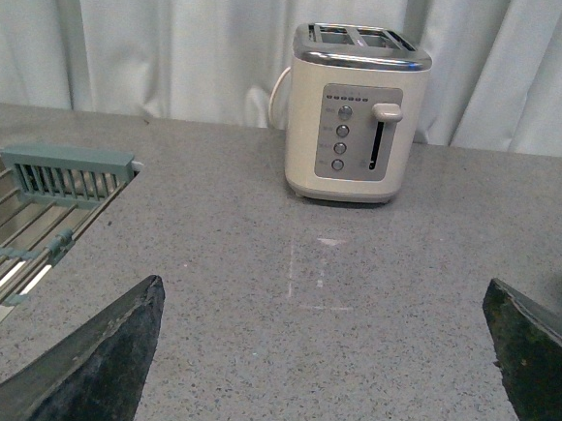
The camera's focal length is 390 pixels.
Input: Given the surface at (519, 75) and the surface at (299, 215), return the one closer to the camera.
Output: the surface at (299, 215)
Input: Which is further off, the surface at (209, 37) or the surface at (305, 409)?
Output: the surface at (209, 37)
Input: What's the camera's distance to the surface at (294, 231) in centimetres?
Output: 44.5 centimeters
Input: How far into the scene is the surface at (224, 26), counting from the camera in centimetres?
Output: 63.0 centimeters
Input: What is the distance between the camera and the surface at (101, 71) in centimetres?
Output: 69.3 centimeters
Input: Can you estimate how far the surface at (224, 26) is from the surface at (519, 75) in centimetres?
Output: 47.5 centimeters
